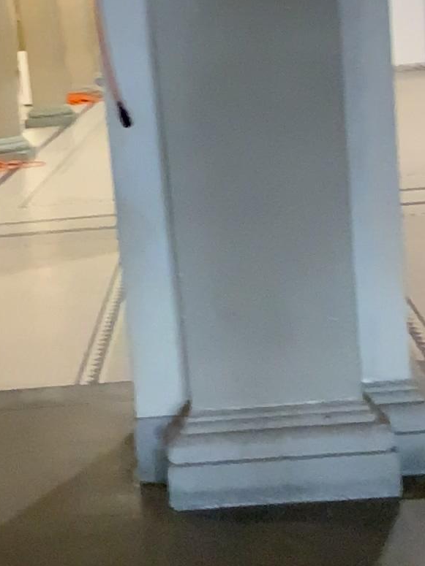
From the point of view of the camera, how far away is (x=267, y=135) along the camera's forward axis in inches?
139

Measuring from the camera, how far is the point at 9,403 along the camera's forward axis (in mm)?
4745

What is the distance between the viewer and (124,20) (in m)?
3.53

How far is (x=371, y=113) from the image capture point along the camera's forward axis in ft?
12.0

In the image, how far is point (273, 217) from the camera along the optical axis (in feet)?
11.8

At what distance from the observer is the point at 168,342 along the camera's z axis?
12.4 feet

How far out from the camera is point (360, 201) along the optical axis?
145 inches

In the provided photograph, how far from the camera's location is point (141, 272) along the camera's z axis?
3758mm

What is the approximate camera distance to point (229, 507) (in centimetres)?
365
